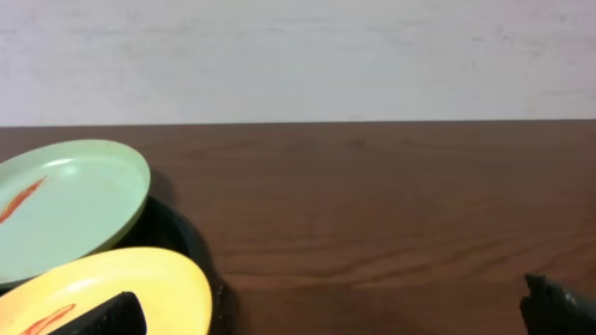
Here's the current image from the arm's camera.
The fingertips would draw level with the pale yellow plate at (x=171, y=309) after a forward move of 0.143 m.
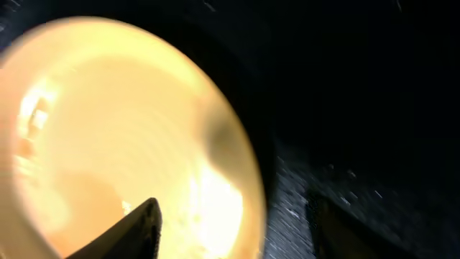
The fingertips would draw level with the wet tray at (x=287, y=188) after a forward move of 0.023 m.
